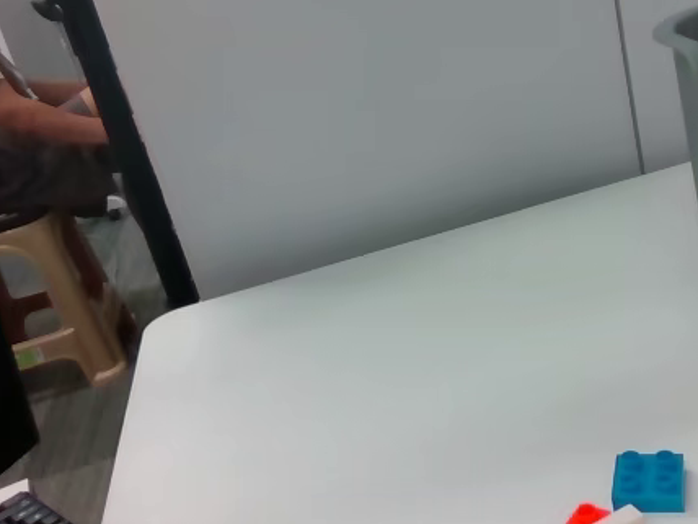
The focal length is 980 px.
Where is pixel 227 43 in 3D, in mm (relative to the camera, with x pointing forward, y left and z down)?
(768, 93, -168)

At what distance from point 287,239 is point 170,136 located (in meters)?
0.126

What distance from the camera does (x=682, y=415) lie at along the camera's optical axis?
1.631 ft

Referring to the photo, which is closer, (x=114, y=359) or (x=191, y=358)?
(x=191, y=358)

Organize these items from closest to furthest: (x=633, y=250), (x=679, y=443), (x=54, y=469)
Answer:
(x=679, y=443), (x=633, y=250), (x=54, y=469)

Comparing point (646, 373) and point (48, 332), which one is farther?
point (48, 332)

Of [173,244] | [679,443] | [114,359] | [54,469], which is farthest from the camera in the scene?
[114,359]

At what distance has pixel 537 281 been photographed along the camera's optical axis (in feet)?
2.215

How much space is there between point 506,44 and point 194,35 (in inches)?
9.50

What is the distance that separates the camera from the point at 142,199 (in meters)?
1.221

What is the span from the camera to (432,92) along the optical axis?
78.5 cm

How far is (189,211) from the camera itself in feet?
2.715

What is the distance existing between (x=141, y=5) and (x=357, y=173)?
210 millimetres

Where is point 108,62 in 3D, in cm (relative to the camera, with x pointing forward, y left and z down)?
(116.2, 27.5, -22.9)

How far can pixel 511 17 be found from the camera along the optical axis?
761mm

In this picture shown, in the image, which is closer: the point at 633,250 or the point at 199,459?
the point at 199,459

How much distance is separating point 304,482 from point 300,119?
345 millimetres

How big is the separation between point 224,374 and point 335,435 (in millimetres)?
132

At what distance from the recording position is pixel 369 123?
79.5cm

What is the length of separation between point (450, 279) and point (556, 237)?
0.090 m

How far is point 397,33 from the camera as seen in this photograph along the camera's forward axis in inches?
30.13

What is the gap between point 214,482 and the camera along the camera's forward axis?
0.563 metres

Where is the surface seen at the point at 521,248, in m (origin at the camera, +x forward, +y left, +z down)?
(0.733, -0.129, -0.010)
